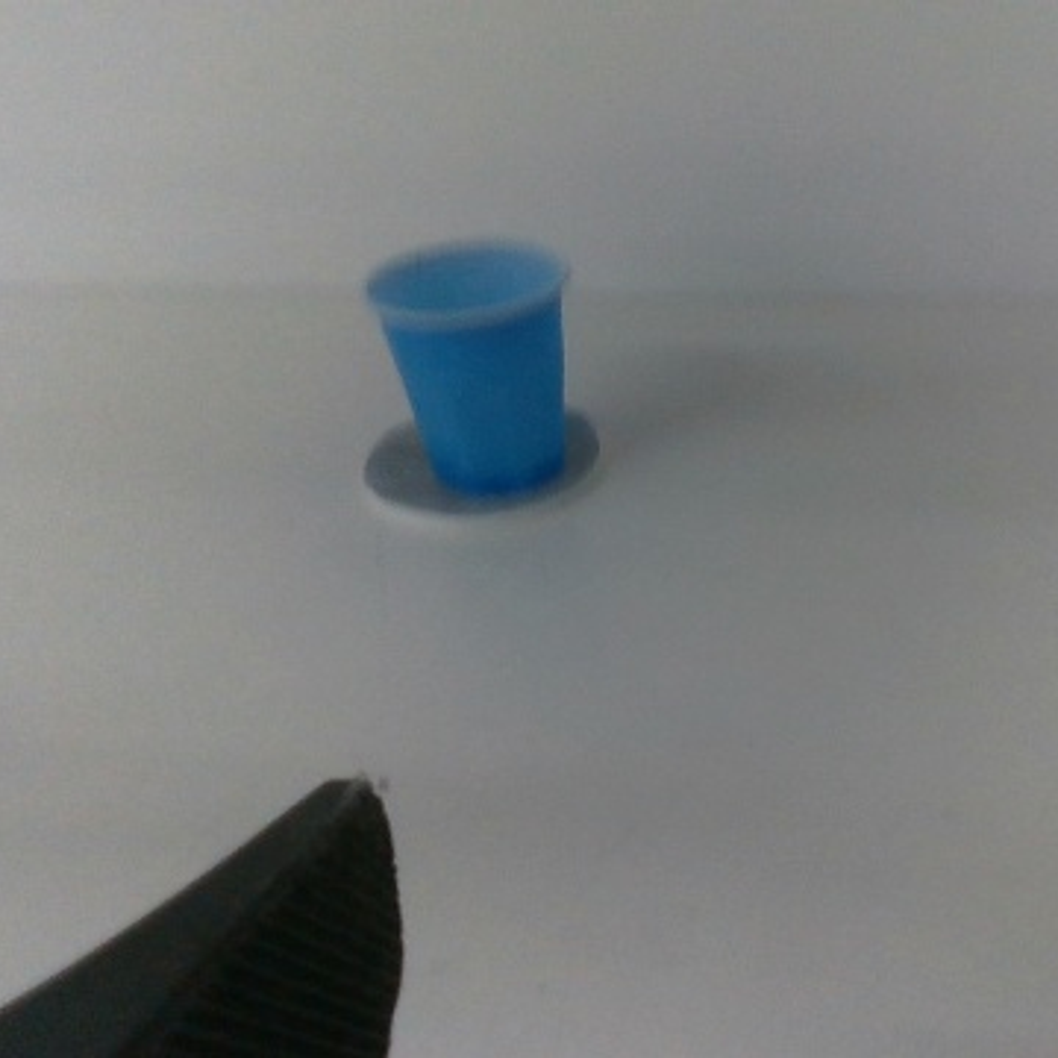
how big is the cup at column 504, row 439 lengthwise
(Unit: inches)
Around 3.7 in.
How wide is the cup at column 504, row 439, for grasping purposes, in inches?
Around 2.2 in.
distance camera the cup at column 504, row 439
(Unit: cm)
Around 46.9 cm.
